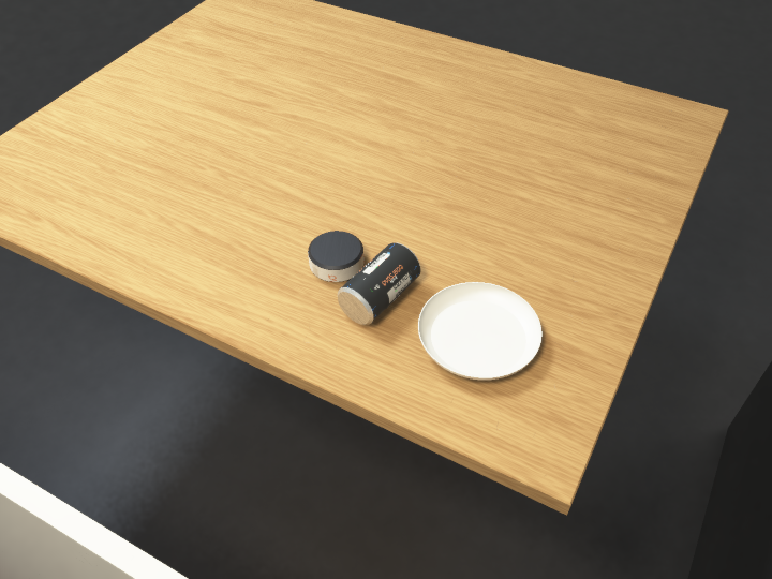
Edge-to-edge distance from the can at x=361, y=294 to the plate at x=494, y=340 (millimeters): 39 mm
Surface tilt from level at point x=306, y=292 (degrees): 0 deg
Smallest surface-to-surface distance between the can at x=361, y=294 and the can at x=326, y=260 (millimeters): 22 mm
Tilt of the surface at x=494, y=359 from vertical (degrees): 90 deg
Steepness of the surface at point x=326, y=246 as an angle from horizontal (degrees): 0 deg
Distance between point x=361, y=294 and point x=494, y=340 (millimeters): 199 mm
